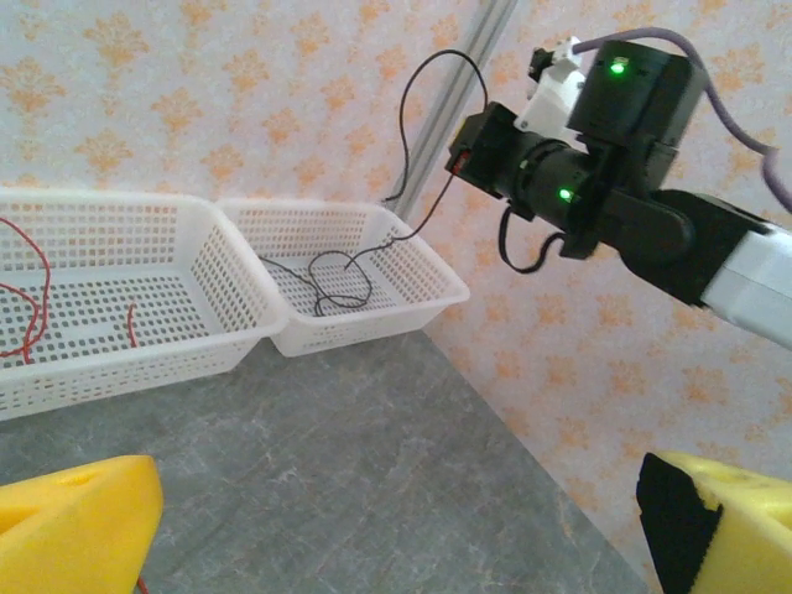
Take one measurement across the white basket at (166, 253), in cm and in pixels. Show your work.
True size ≈ 26.7 cm
Edges: (48, 304), (285, 304)
Size in pixels = 285 − 48 = 237 px
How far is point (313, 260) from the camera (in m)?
0.84
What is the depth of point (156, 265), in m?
0.66
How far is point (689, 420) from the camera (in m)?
0.61
